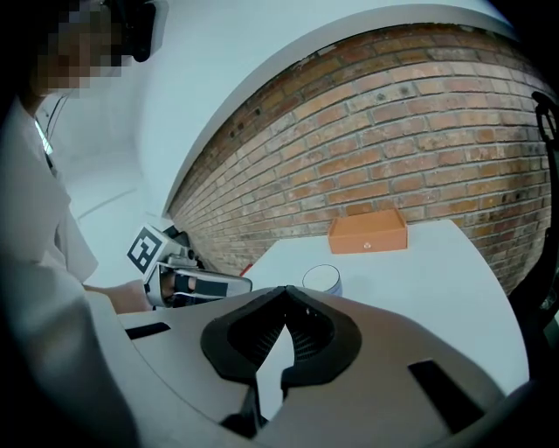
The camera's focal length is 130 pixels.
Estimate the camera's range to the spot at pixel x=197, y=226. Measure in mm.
1354
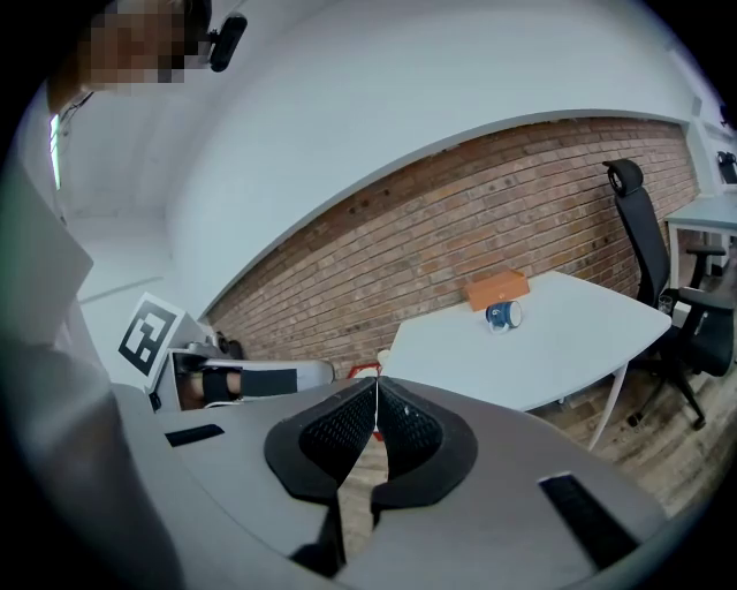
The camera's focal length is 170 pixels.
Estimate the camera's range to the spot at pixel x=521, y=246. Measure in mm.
632
